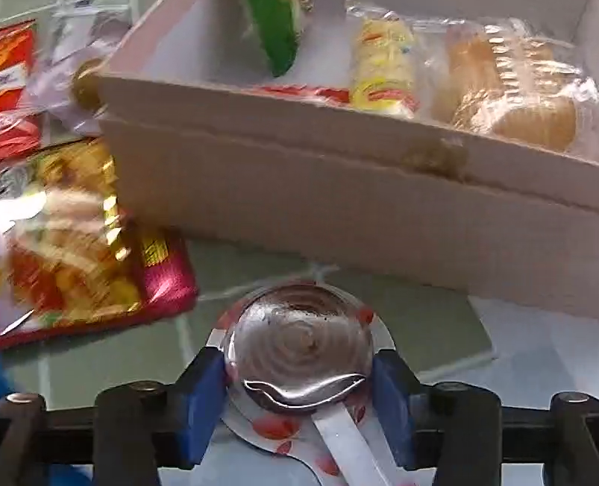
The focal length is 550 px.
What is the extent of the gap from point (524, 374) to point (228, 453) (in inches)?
3.92

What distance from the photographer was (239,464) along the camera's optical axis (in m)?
0.153

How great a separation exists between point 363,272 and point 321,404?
71mm

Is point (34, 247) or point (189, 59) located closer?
point (34, 247)

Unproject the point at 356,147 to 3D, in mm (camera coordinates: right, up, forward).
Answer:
(16, 27, 158)

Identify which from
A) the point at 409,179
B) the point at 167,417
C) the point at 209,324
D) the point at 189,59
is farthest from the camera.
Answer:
the point at 189,59

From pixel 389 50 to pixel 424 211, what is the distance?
108 mm

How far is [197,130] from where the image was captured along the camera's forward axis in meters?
0.166

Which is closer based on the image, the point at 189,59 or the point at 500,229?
the point at 500,229

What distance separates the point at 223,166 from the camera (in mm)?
175

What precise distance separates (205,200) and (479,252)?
0.308ft

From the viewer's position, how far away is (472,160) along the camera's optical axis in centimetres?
15.0

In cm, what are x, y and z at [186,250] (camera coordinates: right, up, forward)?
(-4.2, -0.3, 20.2)

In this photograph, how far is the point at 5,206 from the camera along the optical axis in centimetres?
19.5

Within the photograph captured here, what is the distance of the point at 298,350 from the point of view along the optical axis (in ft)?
0.450

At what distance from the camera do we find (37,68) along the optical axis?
27.2 cm

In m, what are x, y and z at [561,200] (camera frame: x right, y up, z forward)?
(0.077, 0.012, 0.151)

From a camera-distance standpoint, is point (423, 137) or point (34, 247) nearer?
point (423, 137)

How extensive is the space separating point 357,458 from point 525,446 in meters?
0.071

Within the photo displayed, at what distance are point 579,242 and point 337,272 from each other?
84 mm

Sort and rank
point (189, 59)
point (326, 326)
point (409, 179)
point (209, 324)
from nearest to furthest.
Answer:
point (326, 326)
point (409, 179)
point (209, 324)
point (189, 59)

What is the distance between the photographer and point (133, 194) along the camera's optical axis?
0.196m

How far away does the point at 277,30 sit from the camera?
0.251 meters
